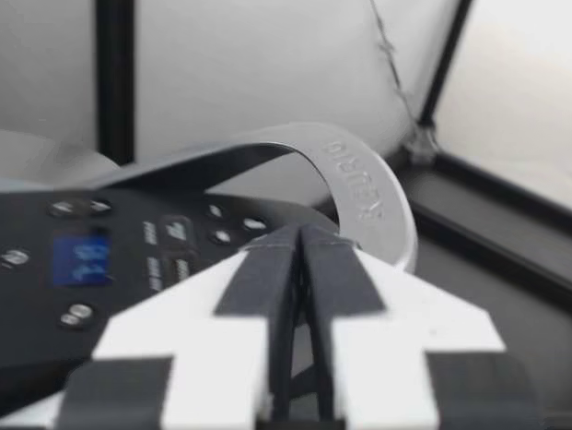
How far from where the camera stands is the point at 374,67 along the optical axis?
0.651 meters

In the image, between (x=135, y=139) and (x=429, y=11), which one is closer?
(x=135, y=139)

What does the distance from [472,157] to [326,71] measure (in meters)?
0.349

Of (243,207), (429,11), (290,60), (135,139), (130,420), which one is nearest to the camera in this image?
(130,420)

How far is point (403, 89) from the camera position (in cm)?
73.3

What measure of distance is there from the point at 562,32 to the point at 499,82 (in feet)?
0.317

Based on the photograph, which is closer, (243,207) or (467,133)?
(243,207)

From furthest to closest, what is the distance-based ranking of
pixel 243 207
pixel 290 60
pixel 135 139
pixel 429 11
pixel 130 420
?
pixel 429 11 > pixel 290 60 > pixel 135 139 > pixel 243 207 > pixel 130 420

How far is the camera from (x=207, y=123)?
483 millimetres

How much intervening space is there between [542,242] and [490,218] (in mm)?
68

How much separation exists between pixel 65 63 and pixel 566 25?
0.607 meters

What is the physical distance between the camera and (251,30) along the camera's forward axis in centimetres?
47.1

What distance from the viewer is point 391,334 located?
6.4 cm

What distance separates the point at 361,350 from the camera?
2.43 inches

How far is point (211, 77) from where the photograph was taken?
0.461 metres

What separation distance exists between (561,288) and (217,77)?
0.446 metres

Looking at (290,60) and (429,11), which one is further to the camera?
(429,11)

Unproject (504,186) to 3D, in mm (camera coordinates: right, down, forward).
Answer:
(293, -38, 780)

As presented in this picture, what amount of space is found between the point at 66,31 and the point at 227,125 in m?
0.171

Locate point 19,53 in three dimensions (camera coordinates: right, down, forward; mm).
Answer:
(-151, -92, 339)

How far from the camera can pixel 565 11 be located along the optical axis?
2.305ft

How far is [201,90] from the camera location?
45.9cm

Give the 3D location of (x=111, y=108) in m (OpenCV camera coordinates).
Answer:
(-0.115, -0.071, 0.393)
